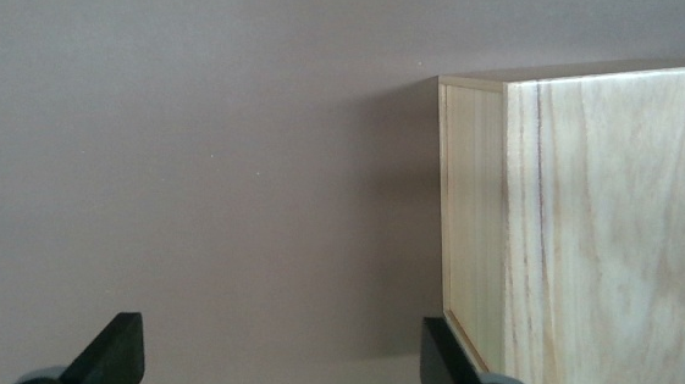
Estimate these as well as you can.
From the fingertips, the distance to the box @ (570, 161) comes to 37.0 cm.
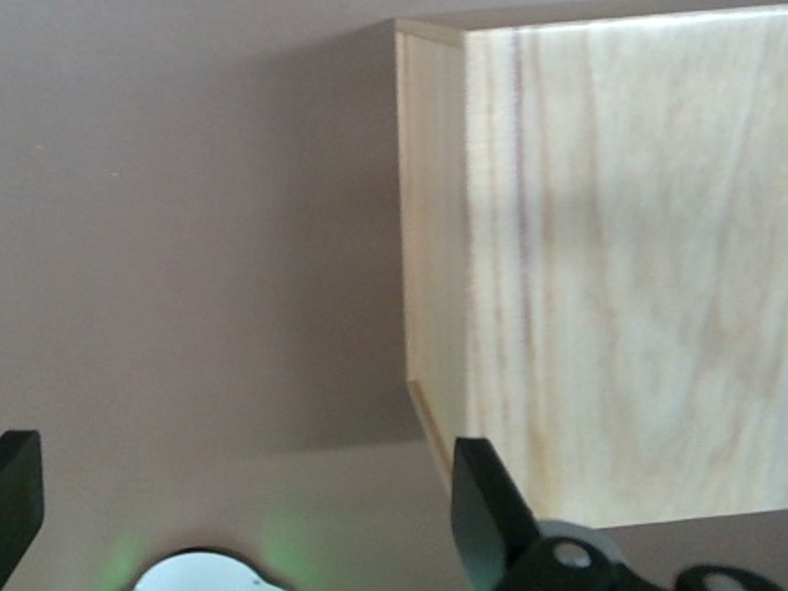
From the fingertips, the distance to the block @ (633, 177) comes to 32.8 cm.
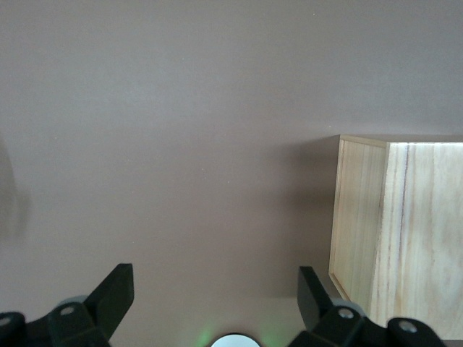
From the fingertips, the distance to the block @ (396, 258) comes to 40.7 cm.
